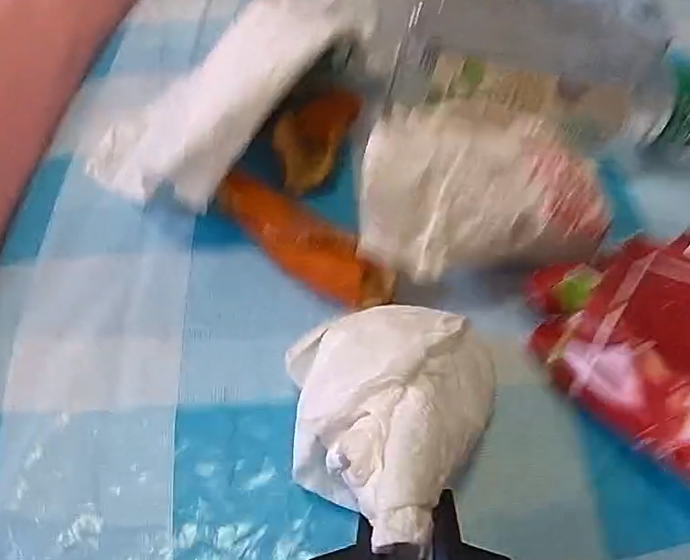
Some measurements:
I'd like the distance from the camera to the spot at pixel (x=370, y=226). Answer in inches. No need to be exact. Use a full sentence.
The spot at pixel (x=370, y=226) has a depth from the camera of 6 in.
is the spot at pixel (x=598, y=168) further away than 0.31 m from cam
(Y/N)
N
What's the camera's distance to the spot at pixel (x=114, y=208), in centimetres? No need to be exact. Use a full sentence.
The camera is separated from the spot at pixel (x=114, y=208) by 19 cm.
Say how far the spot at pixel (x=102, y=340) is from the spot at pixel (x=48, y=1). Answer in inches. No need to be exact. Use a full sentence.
Taking depth into account, the spot at pixel (x=102, y=340) and the spot at pixel (x=48, y=1) are 8 in apart.
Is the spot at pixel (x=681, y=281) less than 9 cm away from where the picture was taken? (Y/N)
N
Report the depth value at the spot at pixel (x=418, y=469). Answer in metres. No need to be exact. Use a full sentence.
The spot at pixel (x=418, y=469) sits 0.10 m from the camera.
